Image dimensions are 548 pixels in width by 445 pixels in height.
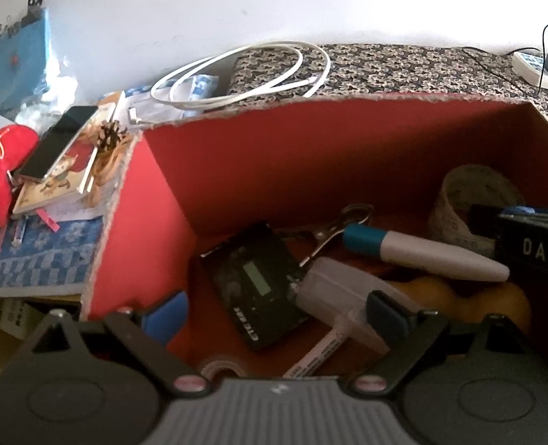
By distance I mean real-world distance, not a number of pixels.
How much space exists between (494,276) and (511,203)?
88 millimetres

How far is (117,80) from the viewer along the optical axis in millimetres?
546

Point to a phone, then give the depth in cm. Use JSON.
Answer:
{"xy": [57, 143], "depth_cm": 37.9}

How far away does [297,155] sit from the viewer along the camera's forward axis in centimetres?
20.4

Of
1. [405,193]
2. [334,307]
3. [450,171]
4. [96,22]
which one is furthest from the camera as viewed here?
[96,22]

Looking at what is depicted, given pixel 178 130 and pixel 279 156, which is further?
pixel 279 156

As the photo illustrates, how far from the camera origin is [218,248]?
241 millimetres

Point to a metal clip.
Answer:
(338,225)

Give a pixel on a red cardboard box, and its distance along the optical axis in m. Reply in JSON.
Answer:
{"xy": [272, 159], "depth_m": 0.207}

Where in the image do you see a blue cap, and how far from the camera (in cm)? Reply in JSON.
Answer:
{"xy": [364, 239], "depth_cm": 21.0}

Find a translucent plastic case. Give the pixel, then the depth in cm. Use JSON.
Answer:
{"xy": [338, 296], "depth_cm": 16.2}

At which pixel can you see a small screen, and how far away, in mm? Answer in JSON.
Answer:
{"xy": [256, 279], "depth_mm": 223}

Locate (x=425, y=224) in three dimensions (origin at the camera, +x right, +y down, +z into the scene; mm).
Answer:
(132, 2, 246)

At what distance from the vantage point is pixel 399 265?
0.694ft

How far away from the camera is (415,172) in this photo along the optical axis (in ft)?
0.73

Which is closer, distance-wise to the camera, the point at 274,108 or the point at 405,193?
the point at 274,108

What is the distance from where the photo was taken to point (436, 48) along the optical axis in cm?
47.2

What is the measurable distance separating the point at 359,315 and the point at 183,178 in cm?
14.8

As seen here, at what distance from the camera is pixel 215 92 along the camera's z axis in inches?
18.23

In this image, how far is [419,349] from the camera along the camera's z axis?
7.2cm

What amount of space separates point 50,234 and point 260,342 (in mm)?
316

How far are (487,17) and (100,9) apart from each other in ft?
2.54

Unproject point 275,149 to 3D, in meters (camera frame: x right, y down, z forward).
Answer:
(0.001, -0.048, 0.200)
